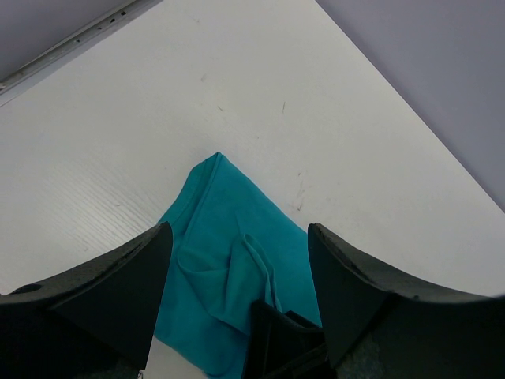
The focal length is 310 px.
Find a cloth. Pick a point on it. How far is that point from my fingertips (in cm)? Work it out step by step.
Where the fingertips would meet: at (240, 228), depth ≈ 14.9 cm
Cloth: at (239, 253), depth ≈ 31.2 cm
Ahead = object depth − fingertip depth = 31.2 − 14.9 = 16.3 cm
Right of the fingertips ≈ -0.6 cm
Down from the fingertips ≈ 4.3 cm
Total distance = √(ahead² + right² + down²) = √(16.3² + (-0.6)² + 4.3²) = 16.9 cm
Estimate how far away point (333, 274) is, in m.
0.103
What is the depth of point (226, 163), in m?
0.335
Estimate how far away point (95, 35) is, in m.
0.328
